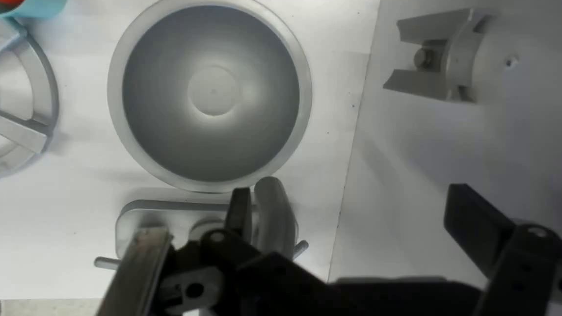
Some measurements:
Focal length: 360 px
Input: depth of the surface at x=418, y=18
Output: 9.0 in
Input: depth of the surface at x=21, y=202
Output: 11.8 in
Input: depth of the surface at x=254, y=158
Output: 12.5 in
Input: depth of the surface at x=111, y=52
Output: 11.1 in
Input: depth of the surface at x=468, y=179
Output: 7.2 in
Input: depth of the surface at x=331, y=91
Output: 12.5 in
